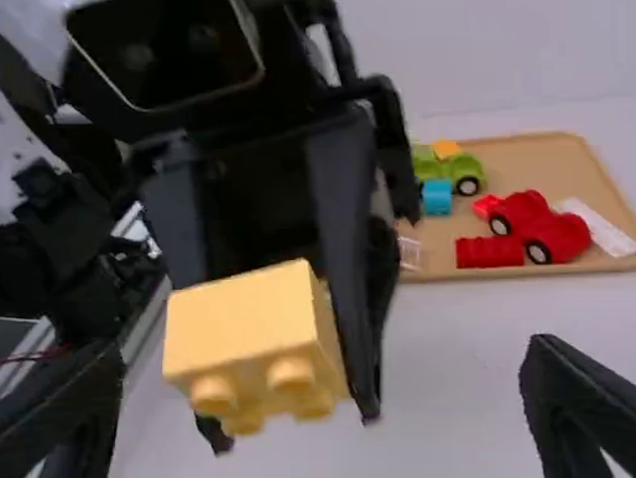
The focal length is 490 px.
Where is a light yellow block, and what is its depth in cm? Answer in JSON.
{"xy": [250, 344], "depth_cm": 9.3}
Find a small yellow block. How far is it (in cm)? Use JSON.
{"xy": [446, 149], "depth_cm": 65.9}
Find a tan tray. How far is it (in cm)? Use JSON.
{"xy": [556, 162], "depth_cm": 61.8}
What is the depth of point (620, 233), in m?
0.485
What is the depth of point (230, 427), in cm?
10.4
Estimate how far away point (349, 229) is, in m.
0.130
